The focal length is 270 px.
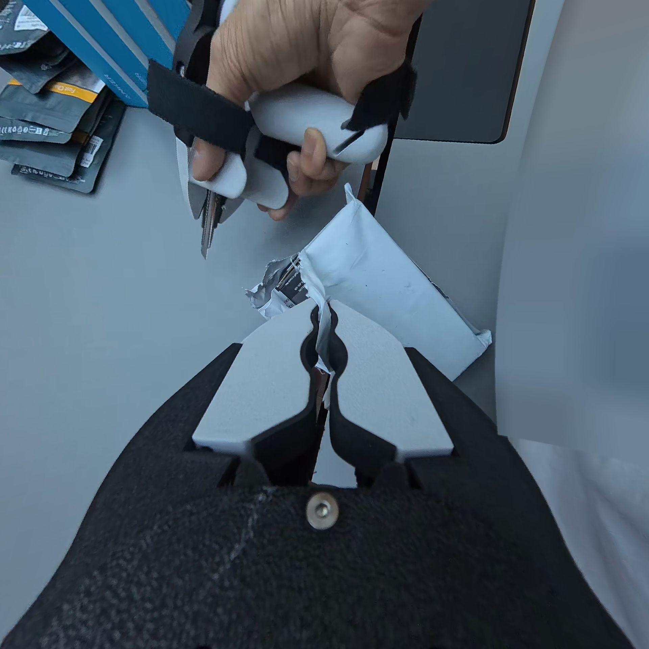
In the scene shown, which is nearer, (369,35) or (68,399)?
(369,35)

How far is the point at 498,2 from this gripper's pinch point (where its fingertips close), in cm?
34.3

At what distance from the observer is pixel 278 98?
15.8 centimetres

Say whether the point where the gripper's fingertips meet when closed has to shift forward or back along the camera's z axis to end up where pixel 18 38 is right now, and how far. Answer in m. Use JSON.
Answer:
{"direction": "forward", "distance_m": 0.164}

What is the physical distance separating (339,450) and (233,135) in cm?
17.1

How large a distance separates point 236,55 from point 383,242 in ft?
0.387

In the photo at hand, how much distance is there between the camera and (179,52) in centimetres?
15.2

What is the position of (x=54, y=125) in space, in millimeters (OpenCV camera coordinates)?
(-302, -223, 305)

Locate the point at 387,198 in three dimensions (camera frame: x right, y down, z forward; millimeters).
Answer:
(59, -118, 254)

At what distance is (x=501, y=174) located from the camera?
0.768ft

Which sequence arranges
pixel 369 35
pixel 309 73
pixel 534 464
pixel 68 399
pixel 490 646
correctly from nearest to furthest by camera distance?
pixel 490 646
pixel 369 35
pixel 309 73
pixel 534 464
pixel 68 399

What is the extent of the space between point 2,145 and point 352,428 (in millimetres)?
550

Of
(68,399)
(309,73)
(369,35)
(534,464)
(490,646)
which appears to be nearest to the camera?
(490,646)

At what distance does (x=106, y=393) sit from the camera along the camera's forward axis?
0.978 ft

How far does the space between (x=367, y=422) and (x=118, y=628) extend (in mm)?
53

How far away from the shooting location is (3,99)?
32.9 centimetres

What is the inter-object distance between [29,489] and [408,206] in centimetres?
50.6

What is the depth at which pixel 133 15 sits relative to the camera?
0.231 m

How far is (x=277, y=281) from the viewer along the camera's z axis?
0.595ft

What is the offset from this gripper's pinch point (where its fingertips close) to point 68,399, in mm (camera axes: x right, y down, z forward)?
(-289, 95, 166)

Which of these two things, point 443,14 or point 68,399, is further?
point 68,399

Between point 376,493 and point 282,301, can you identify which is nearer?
point 376,493

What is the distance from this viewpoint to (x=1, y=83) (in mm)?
395

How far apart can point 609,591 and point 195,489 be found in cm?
26.0

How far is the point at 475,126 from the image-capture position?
0.797ft

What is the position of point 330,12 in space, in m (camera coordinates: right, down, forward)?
(0.002, -0.137, 0.119)

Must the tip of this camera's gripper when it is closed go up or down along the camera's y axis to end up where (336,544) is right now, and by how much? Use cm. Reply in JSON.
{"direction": "down", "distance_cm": 4.7}
